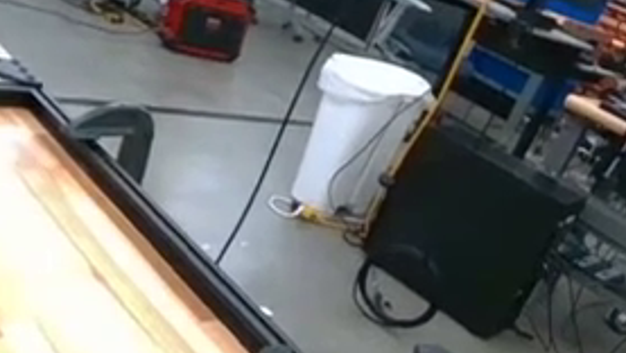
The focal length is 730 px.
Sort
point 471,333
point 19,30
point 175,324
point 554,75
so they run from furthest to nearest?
1. point 19,30
2. point 554,75
3. point 471,333
4. point 175,324

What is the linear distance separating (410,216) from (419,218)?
0.116ft

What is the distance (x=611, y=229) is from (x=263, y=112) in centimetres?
200.8

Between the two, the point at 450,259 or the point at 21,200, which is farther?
the point at 450,259

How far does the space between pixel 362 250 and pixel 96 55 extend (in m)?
1.877

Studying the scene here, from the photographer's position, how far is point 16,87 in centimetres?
75.4

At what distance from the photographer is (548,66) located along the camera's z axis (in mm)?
3116

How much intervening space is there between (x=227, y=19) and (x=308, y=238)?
222.9 cm

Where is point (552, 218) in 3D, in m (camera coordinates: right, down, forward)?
(0.765, 0.138, 2.360)

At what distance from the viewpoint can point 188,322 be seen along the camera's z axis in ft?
1.692

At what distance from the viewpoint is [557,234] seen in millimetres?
2371

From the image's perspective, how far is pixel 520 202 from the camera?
7.868ft

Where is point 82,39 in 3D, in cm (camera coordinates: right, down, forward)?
(-122.7, -71.9, 392.3)

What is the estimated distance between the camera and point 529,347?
2554mm

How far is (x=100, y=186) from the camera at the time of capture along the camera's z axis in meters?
0.656

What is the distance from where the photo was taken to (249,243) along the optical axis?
8.246 ft

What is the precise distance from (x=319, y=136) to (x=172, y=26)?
1.826 meters

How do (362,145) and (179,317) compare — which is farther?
(362,145)

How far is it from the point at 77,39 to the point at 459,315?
8.314 ft

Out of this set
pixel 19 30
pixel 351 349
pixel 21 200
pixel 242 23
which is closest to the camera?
pixel 21 200

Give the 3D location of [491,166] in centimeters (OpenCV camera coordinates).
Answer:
(58.6, -2.9, 244.0)

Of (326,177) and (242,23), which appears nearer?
(326,177)

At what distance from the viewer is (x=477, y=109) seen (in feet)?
13.787
